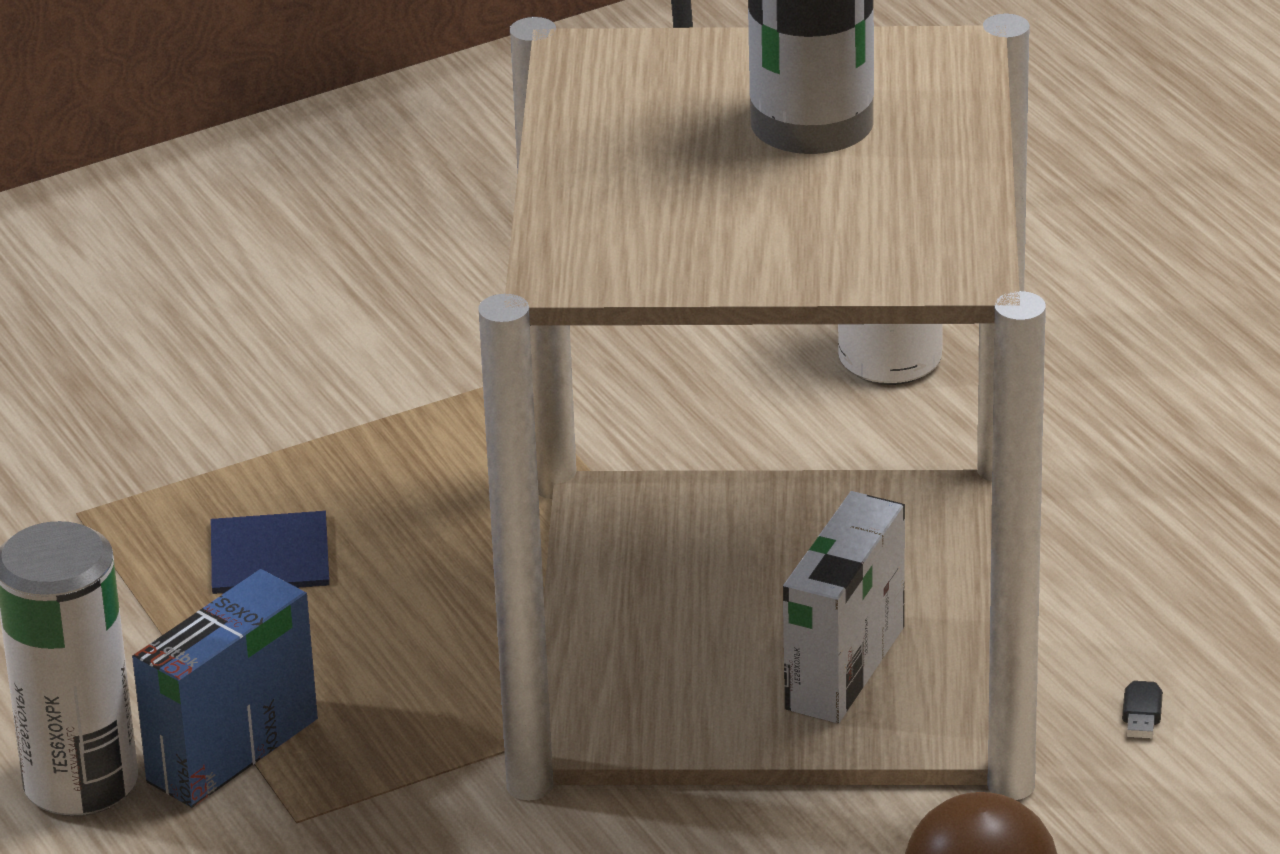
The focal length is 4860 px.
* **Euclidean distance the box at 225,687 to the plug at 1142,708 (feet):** 1.4
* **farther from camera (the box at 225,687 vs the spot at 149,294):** spot at 149,294
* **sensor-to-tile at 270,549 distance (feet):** 7.8
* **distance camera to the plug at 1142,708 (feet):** 7.4
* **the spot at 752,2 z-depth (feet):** 7.0
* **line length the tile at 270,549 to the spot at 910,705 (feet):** 1.1
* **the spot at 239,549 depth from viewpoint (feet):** 7.8
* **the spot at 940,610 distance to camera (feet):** 7.6
